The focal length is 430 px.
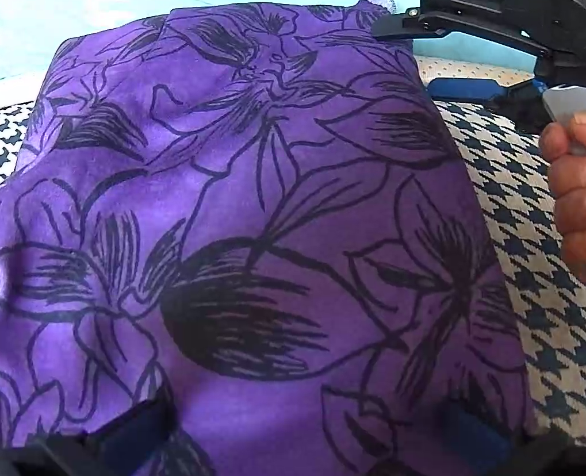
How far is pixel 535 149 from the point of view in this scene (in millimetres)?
260

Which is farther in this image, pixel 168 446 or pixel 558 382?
pixel 558 382

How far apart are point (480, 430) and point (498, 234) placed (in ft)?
0.442

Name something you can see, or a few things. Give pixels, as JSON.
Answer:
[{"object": "purple garment", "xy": [236, 231]}]

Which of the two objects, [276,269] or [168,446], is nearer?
[168,446]

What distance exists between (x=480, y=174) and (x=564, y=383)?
13.0 centimetres

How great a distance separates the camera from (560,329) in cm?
16.8

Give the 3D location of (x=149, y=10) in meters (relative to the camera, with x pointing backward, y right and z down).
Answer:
(-0.314, -0.120, -0.198)

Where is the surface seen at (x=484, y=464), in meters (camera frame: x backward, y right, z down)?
(-0.088, 0.048, 0.055)

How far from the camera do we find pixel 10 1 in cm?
28.3

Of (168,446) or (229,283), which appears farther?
(229,283)

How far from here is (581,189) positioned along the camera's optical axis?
15.1 centimetres

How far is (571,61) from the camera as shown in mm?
184

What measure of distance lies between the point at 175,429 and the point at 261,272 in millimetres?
58

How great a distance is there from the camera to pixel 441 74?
0.333 meters

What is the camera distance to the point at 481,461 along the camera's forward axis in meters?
0.090

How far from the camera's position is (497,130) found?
270mm

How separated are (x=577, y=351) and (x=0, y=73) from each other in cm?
48.3
